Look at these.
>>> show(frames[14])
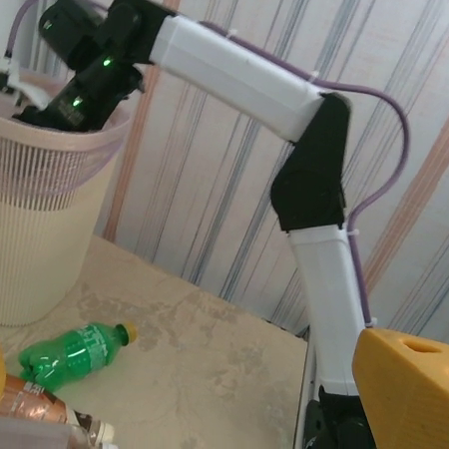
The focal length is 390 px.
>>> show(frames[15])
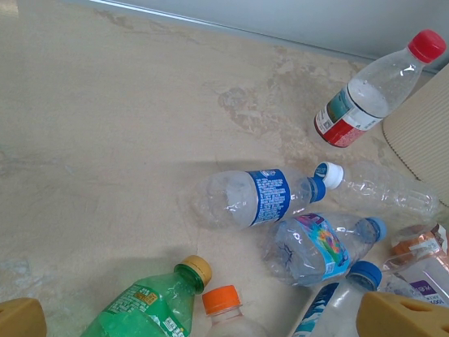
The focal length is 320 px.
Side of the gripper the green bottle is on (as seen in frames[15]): left
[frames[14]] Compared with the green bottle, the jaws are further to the right in the image.
